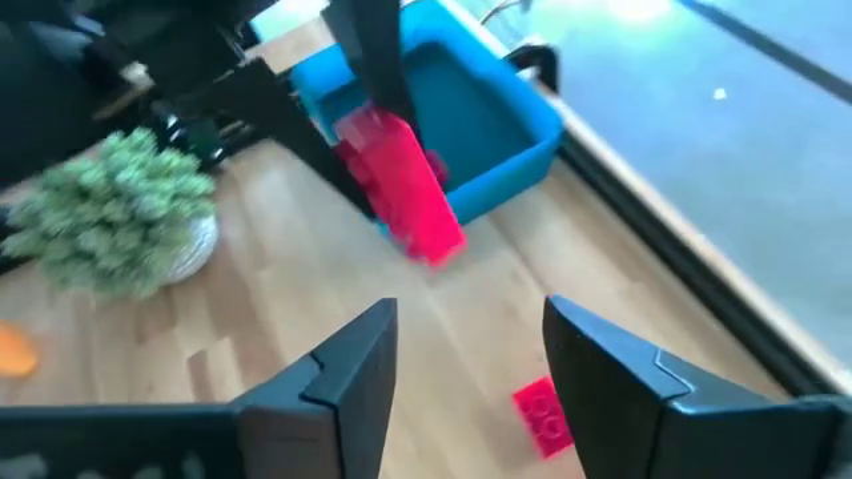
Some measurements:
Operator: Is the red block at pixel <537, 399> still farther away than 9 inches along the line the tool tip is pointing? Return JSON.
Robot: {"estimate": false}
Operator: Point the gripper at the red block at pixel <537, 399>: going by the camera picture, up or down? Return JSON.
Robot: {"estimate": "down"}
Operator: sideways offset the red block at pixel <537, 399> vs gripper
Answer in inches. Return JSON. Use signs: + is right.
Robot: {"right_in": 2.5}
